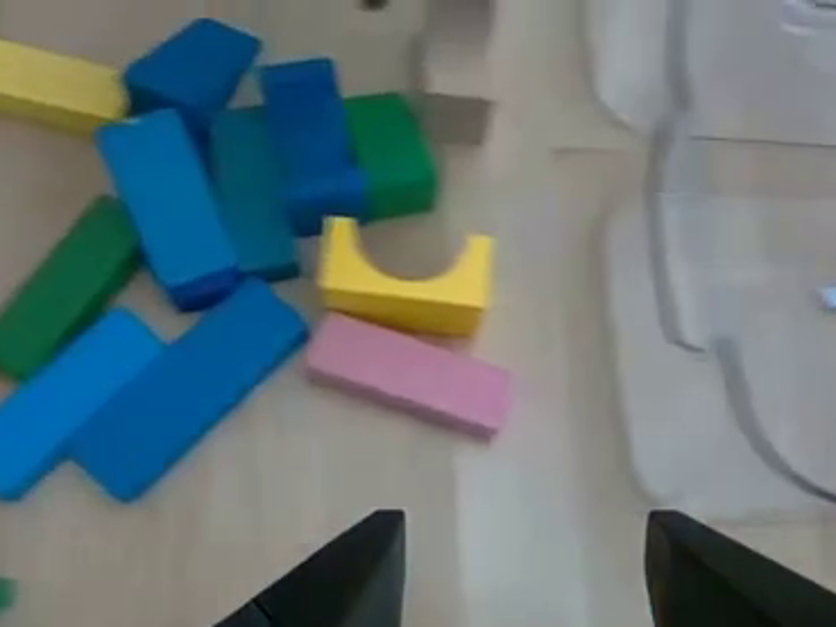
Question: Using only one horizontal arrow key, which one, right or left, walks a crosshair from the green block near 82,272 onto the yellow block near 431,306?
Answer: right

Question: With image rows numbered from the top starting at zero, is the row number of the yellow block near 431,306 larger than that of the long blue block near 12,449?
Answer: no

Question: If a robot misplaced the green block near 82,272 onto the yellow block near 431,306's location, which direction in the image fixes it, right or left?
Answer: left

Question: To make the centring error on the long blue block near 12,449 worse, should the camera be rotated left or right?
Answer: right

